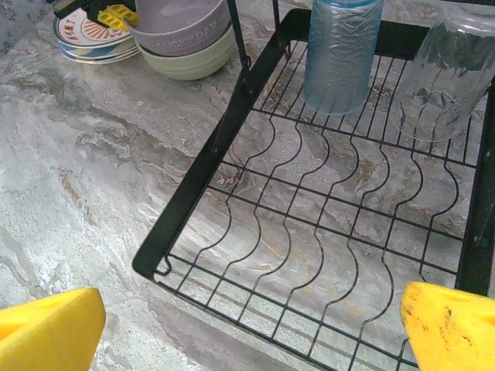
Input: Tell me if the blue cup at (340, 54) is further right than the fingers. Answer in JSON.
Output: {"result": true}
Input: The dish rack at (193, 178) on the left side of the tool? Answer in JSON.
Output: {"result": true}
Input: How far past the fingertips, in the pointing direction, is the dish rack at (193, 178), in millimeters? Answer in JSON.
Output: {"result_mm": 233}
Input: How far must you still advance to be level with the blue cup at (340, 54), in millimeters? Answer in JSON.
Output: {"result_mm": 277}
